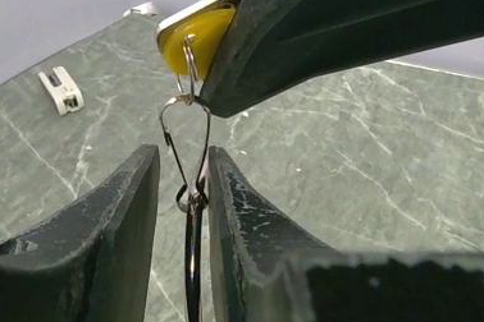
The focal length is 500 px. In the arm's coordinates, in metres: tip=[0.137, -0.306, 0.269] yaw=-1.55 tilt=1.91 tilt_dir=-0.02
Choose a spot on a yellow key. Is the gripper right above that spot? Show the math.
Yellow key: at (205, 28)
Going straight down, the gripper lands at: (206, 162)
Offset right in the picture ~ 0.006 m
Offset up in the picture ~ -0.012 m (measured parallel to the ground, though from here the point appears above the landing spot)
Picture right, in the arm's axes = (cos(yaw), sin(yaw)) = (cos(-1.55), sin(-1.55)) = (0.021, -1.000)
Picture up, in the arm's axes = (-sin(yaw), cos(yaw)) = (1.000, 0.021)
Move = offset right * picture right + offset up * picture up = 0.006 * (0.021, -1.000) + (-0.012) * (1.000, 0.021) = (-0.012, -0.006) m
New position = tip + move = (0.137, -0.306) + (-0.012, -0.006) = (0.125, -0.312) m
Distance to move = sqrt((-0.012)**2 + (-0.006)**2) = 0.013 m
Lined up (within 0.02 m)? 0.013 < 0.02, so yes
